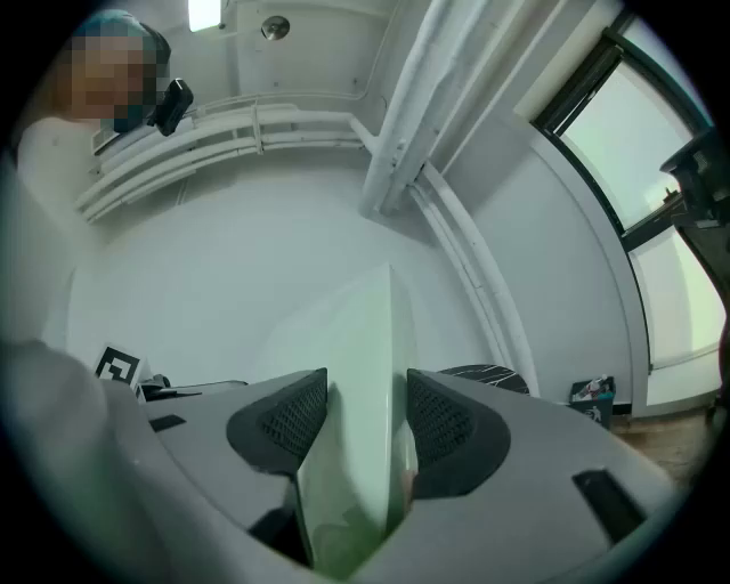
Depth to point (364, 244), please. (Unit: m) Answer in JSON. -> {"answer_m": 1.210}
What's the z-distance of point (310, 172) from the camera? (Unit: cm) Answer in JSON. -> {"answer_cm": 135.2}
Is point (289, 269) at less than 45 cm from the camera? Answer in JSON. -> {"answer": false}
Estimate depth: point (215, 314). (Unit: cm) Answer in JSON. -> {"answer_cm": 80.9}
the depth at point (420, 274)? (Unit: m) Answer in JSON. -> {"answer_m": 1.242}
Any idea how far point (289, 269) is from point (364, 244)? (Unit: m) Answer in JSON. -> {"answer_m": 0.543}
